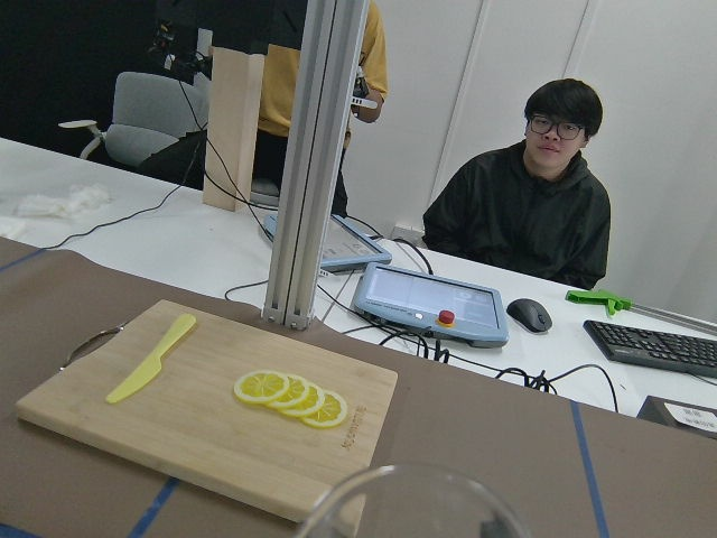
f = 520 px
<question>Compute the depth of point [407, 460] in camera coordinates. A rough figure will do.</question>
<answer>Close to 537mm.</answer>
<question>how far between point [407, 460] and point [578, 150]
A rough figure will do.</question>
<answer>Around 1224mm.</answer>
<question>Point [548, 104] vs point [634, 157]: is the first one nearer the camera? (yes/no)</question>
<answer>Yes</answer>
